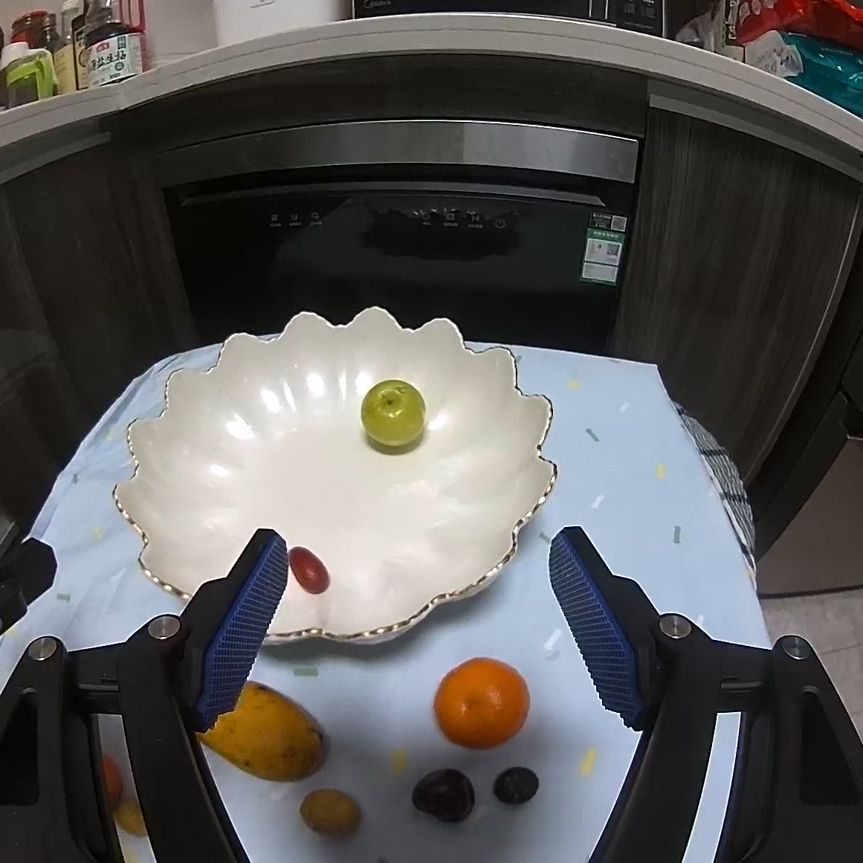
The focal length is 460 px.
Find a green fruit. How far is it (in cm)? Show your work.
Pixel: (393, 415)
Edges: (360, 416), (426, 416)
Size in the image = 426 - 360 = 66 px
Actual size ≈ 4.7 cm
Distance = focal length · actual size / size in the image = 460 · 4.7 / 66 = 32.8 cm
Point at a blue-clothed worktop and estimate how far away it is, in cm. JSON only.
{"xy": [620, 466], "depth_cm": 33.0}
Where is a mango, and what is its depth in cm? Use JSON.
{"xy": [264, 731], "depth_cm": 16.6}
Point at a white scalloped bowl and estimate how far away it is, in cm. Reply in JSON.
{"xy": [204, 451], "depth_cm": 32.3}
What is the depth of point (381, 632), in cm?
17.5
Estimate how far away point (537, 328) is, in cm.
54.4
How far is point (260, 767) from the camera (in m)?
0.155
